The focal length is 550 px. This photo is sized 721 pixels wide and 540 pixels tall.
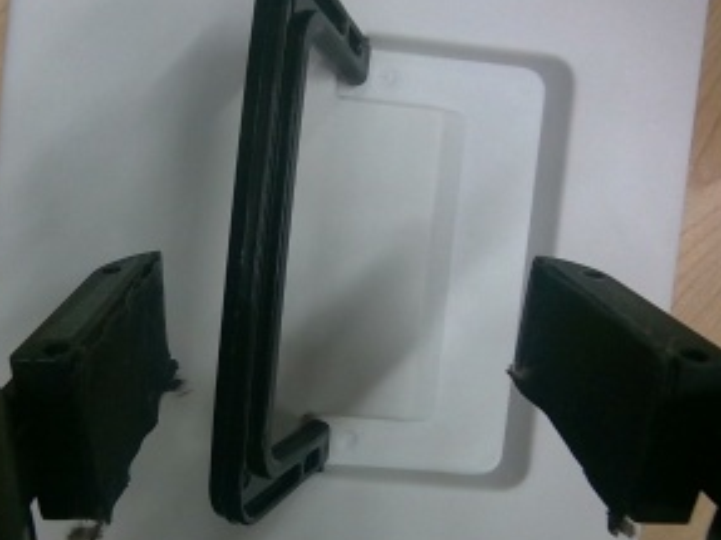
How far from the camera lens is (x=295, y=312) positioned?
0.142m

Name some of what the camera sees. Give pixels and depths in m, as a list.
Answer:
- lid [114,124]: 0.134 m
- handle [257,224]: 0.092 m

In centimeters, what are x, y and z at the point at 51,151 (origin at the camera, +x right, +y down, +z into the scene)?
(-8.0, -3.1, 13.2)

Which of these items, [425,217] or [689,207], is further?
[689,207]

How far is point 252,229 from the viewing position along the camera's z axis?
0.092 metres

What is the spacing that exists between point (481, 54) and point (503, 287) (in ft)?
0.201

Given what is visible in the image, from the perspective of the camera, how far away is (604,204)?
15.1 cm

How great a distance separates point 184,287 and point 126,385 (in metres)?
0.061

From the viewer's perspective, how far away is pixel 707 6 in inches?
5.98

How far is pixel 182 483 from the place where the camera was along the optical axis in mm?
140

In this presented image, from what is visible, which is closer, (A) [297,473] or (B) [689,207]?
(A) [297,473]

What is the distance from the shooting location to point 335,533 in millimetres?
144

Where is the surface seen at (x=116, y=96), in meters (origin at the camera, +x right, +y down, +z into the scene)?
(-0.063, -0.045, 0.134)

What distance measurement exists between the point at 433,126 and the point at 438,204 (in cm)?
2.0

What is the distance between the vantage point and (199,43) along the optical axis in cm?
13.7

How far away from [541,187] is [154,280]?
104 millimetres

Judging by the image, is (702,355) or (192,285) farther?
(192,285)

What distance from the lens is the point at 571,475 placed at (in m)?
0.152
